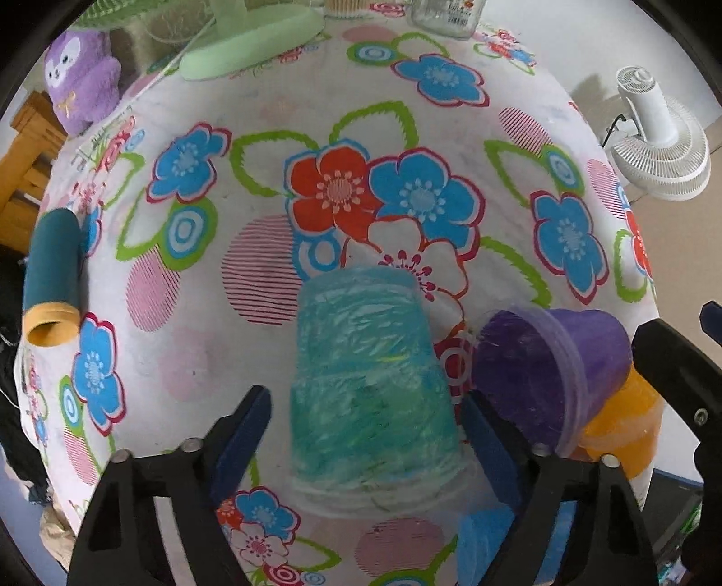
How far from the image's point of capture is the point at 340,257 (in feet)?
0.483

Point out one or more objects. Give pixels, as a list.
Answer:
- teal cup (370, 388)

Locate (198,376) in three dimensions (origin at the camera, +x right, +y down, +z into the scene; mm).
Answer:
(-97, 36, 139)

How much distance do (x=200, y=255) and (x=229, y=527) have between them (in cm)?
17.9

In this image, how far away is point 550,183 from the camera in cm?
15.8

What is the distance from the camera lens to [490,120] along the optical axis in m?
0.163

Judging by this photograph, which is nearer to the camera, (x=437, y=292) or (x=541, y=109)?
(x=437, y=292)

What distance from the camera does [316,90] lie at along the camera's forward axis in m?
0.163

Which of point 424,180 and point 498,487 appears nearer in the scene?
point 498,487

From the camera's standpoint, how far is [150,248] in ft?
0.481

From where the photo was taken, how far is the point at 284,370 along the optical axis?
0.140 m

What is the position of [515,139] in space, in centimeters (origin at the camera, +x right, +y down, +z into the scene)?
(11.9, -13.8, 16.1)

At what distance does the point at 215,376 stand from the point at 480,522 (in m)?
0.172

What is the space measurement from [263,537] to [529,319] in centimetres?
19.5

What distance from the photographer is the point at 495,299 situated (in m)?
0.146

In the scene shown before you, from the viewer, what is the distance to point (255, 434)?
0.091m

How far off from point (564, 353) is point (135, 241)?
254mm

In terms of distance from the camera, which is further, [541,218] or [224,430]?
[541,218]
